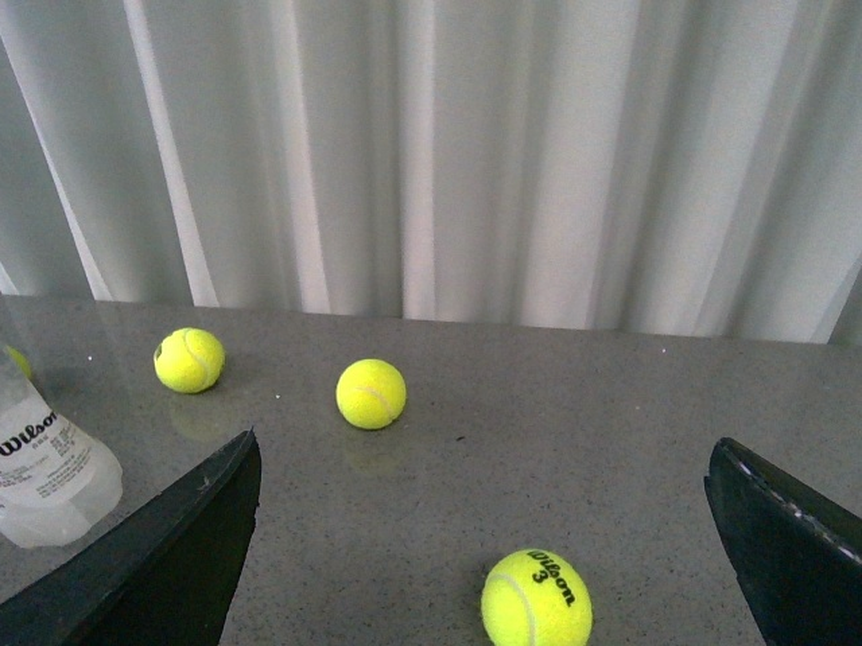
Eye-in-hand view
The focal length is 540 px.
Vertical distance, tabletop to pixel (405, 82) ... 0.293 metres
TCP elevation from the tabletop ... 0.281 metres
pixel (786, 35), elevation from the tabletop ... 0.349 metres
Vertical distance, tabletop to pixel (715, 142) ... 0.244 metres
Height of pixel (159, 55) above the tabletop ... 0.315 metres
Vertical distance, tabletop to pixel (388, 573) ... 0.000 metres
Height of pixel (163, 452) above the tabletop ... 0.000 metres
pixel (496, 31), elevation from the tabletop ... 0.344 metres
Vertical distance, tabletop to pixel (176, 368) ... 0.041 metres
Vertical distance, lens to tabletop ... 0.351 metres
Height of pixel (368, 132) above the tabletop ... 0.237 metres
